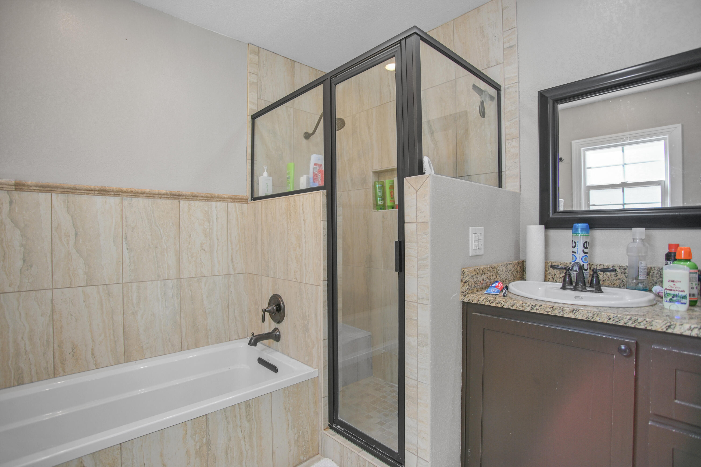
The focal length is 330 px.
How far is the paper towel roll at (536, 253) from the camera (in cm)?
163.0
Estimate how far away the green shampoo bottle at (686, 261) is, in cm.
112.8
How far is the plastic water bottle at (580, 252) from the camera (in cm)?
147.5
